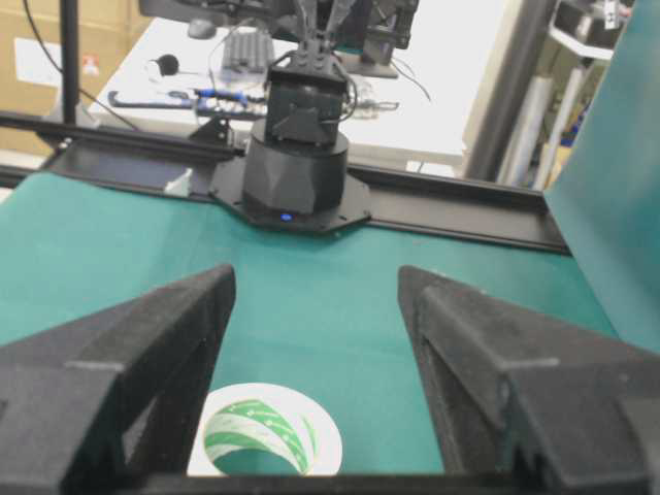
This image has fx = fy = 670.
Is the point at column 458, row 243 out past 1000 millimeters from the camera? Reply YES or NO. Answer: NO.
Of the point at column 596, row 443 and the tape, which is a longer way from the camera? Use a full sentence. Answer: Of the point at column 596, row 443 and the tape, the one farther from the camera is the tape.
